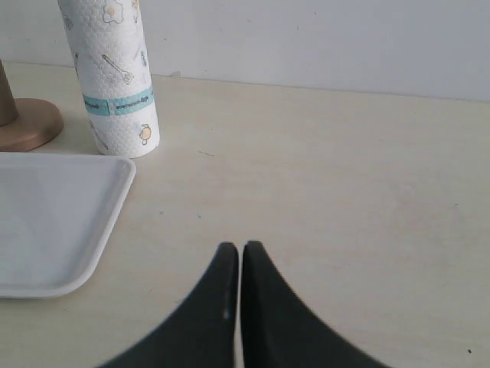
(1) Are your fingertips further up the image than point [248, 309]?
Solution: Yes.
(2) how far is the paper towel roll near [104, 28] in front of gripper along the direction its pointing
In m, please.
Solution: Estimated 0.304 metres.
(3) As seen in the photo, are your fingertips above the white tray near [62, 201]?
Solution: No.
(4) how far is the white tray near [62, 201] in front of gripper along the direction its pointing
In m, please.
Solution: Estimated 0.263 metres.
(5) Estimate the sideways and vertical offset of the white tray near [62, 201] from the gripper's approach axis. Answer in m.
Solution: The alignment correction needed for the white tray near [62, 201] in the gripper's own frame is 0.187 metres left and 0.100 metres down.
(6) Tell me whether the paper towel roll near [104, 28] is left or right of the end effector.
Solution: left
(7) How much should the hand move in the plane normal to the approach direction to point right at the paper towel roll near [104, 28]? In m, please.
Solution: The gripper should go 0.135 metres left and 0.070 metres up.
